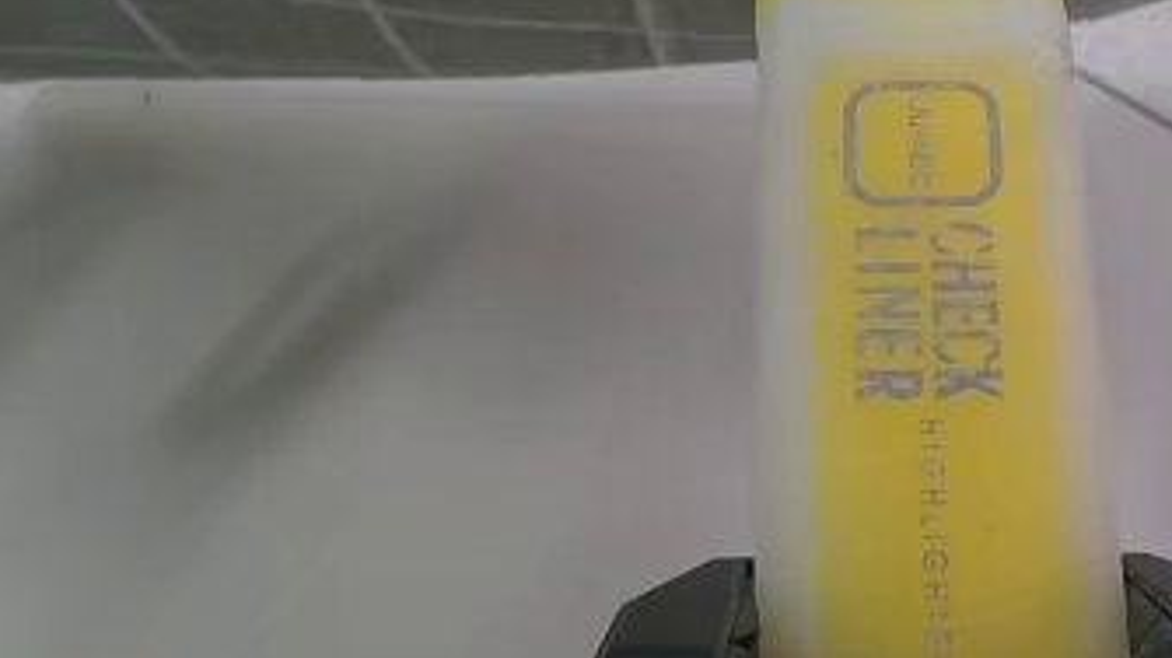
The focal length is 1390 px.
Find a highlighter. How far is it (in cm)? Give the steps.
Position in the image: (939, 337)
Edges: (764, 371), (1096, 365)
Apparent size = √((1096 − 764)² + (371 − 365)²) = 332 px
Physical size ≈ 2.3 cm
Distance from the camera = focal length × physical size ÷ apparent size = 1390 × 2.3 ÷ 332 = 9.6 cm
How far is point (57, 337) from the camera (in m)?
0.23
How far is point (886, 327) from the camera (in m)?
0.10
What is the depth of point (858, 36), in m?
0.10
